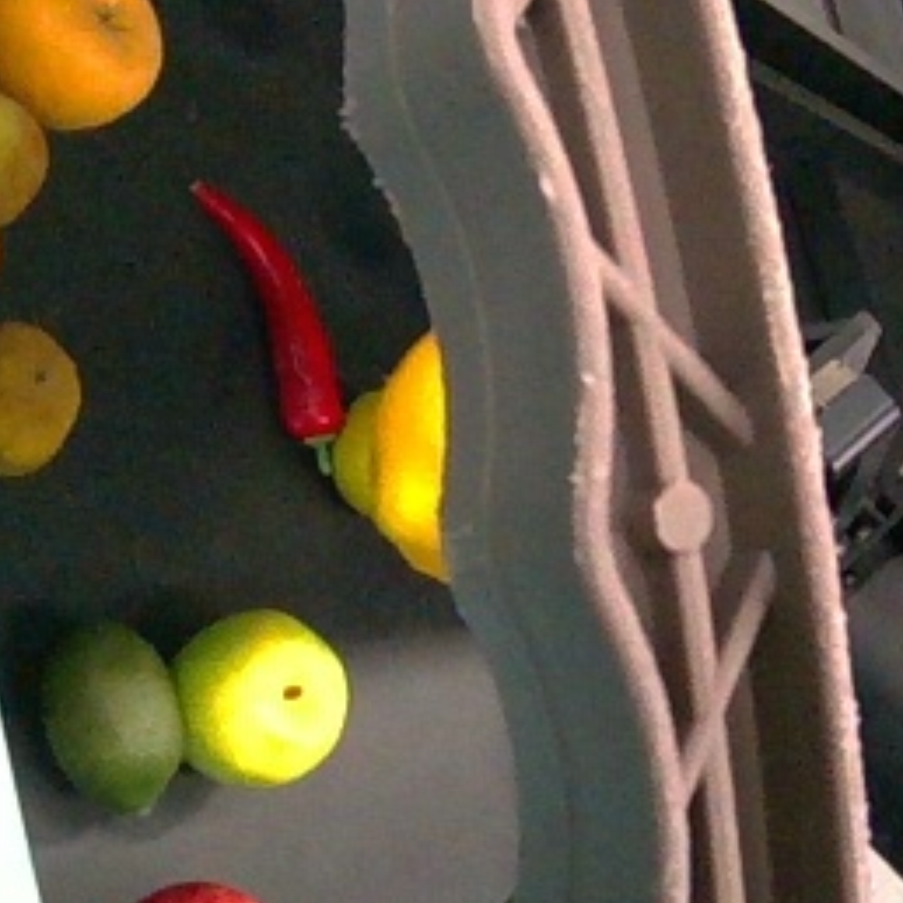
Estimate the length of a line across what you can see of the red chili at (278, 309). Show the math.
Actual span: about 13.1 cm
Opposite edges: (236, 201), (328, 439)
Span in pixels = sqrt((328 - 236)^2 + (439 - 201)^2) = 255 px
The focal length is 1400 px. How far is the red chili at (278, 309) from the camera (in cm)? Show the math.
Depth = focal length * actual span / span in pixels = 1400 * 13.1 / 255 = 71.9 cm
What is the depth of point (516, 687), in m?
0.068
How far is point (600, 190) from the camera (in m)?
0.068
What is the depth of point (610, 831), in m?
0.065
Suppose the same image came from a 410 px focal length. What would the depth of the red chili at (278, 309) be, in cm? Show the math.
Depth = focal length * actual span / span in pixels = 410 * 13.1 / 255 = 21.1 cm
